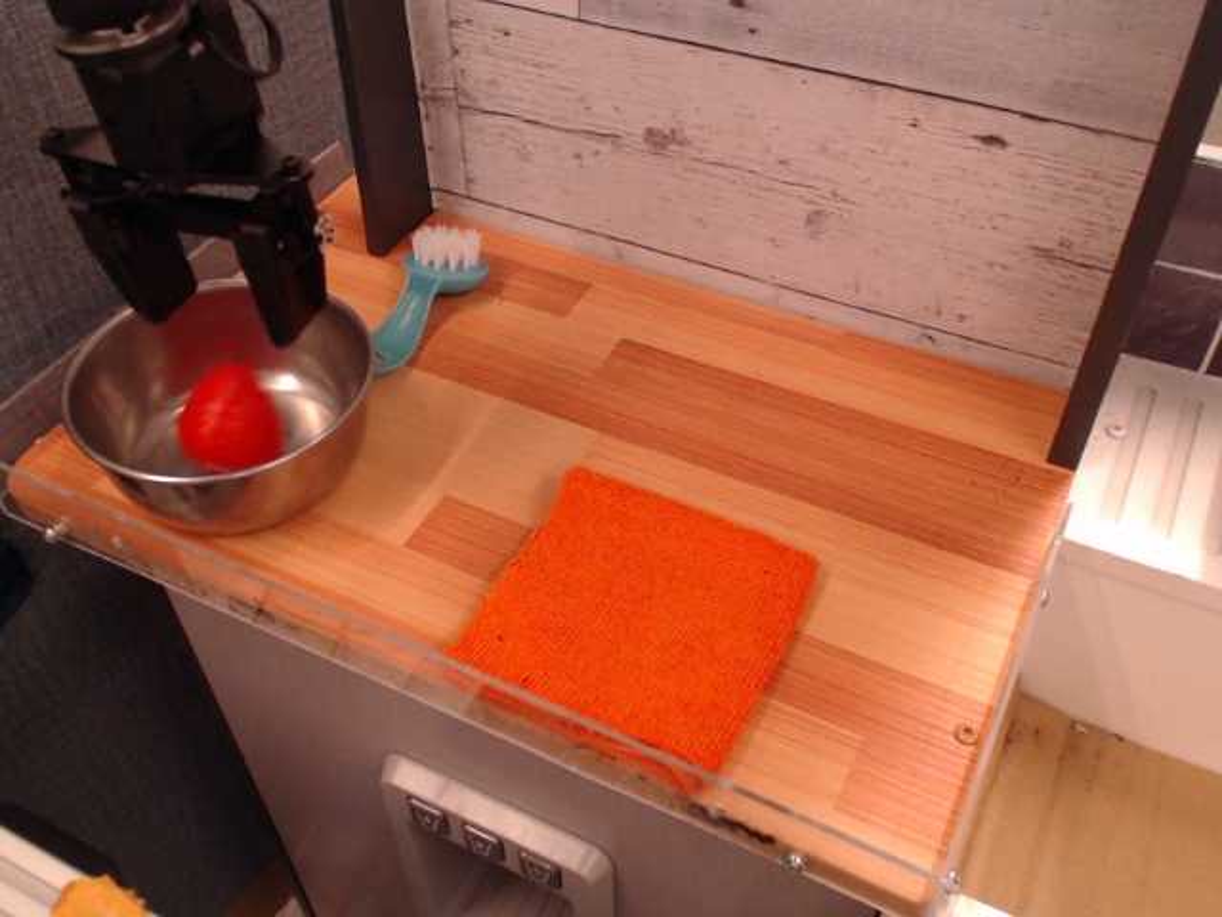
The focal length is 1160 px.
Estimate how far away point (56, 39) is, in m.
0.34
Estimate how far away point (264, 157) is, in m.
0.37
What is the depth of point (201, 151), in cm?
36.7
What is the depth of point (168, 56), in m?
0.35
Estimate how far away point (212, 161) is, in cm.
36.9
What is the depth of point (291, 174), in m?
0.36
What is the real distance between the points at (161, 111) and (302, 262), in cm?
7.0
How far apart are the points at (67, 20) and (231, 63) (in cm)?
5.3
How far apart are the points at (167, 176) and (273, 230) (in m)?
0.04
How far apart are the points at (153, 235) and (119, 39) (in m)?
0.09
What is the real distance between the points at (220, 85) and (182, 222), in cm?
4.8
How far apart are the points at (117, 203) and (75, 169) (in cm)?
1.9
